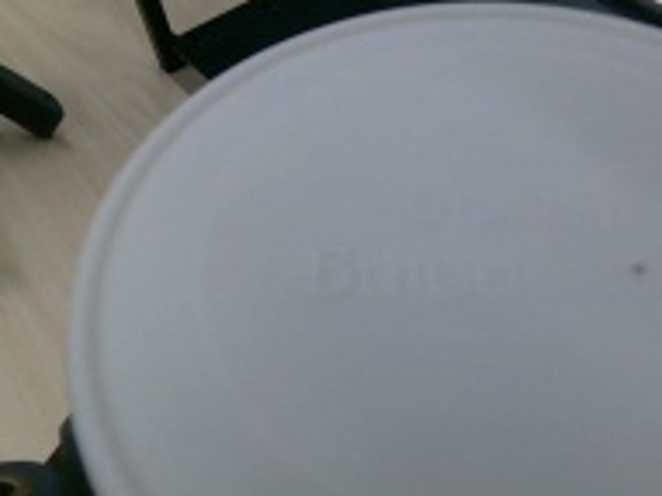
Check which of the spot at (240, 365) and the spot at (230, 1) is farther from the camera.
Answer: the spot at (230, 1)
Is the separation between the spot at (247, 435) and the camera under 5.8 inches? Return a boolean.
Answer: true
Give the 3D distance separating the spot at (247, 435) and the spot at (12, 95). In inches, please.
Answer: approximately 13.4 inches
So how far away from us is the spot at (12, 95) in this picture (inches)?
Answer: approximately 14.3 inches
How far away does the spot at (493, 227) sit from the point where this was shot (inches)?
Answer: approximately 3.0 inches
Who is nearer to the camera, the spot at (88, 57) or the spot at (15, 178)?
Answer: the spot at (15, 178)
